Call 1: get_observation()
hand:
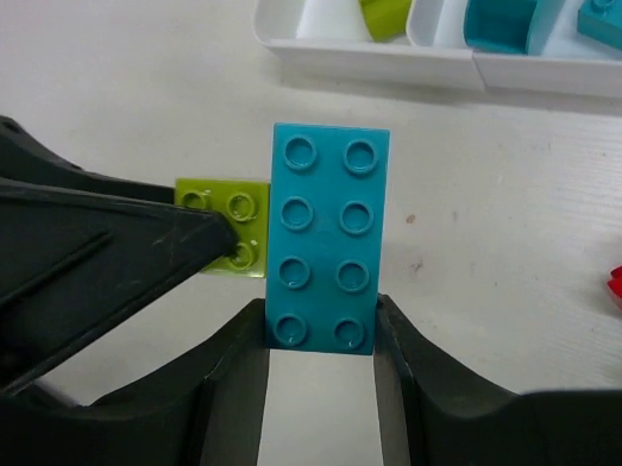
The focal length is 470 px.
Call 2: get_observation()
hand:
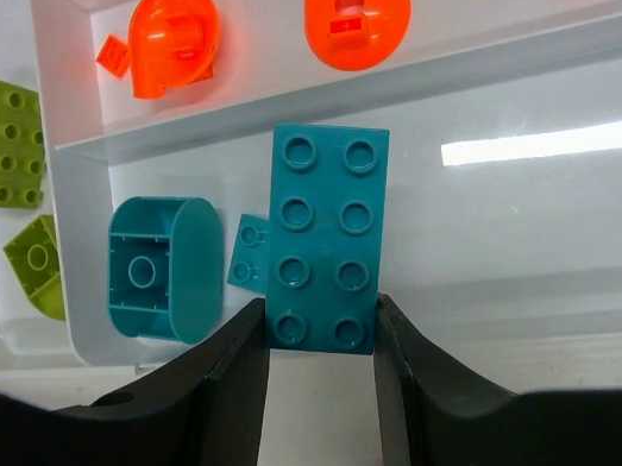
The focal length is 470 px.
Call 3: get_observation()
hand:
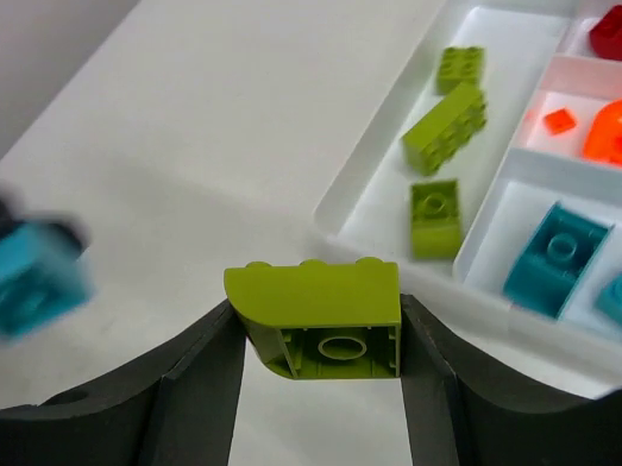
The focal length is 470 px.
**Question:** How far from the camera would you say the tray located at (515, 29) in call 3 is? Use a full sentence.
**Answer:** The range from the camera to the tray located at (515, 29) in call 3 is 0.373 m.

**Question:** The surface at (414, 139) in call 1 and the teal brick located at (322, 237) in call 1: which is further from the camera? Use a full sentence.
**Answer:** Depth comparison of the surface at (414, 139) in call 1 and the teal brick located at (322, 237) in call 1: the farther is the surface at (414, 139) in call 1.

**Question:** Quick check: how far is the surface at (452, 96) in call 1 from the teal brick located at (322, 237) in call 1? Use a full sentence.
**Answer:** A straight line from the surface at (452, 96) in call 1 to the teal brick located at (322, 237) in call 1 would be 0.166 m long.

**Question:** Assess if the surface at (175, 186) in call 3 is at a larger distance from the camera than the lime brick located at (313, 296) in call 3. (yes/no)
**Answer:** yes

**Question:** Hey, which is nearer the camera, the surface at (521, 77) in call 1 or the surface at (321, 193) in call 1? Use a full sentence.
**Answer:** Comparing the surface at (521, 77) in call 1 and the surface at (321, 193) in call 1, the smaller distance from the camera belongs to the surface at (321, 193) in call 1.

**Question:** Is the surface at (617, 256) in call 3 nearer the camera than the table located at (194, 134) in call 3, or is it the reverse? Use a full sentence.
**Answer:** Between the surface at (617, 256) in call 3 and the table located at (194, 134) in call 3, the one closer to the camera is the surface at (617, 256) in call 3.

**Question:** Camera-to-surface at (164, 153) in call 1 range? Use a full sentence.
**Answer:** From where the picture was taken, the surface at (164, 153) in call 1 is about 0.363 m away.

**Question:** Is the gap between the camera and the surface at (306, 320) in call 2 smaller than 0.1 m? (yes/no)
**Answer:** no

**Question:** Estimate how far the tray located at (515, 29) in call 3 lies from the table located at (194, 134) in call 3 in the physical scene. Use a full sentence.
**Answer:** Taking depth into account, the table located at (194, 134) in call 3 and the tray located at (515, 29) in call 3 are 0.293 m apart.

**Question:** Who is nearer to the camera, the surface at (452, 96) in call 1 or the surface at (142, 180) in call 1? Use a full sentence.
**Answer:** In the comparison between the surface at (452, 96) in call 1 and the surface at (142, 180) in call 1, the closer to the camera is the surface at (452, 96) in call 1.

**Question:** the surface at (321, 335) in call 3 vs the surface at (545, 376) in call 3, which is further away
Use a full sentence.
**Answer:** Of the surface at (321, 335) in call 3 and the surface at (545, 376) in call 3, the one with the larger depth is the surface at (545, 376) in call 3.

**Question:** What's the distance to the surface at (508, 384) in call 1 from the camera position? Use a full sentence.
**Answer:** From where the picture was taken, the surface at (508, 384) in call 1 is about 0.225 m away.

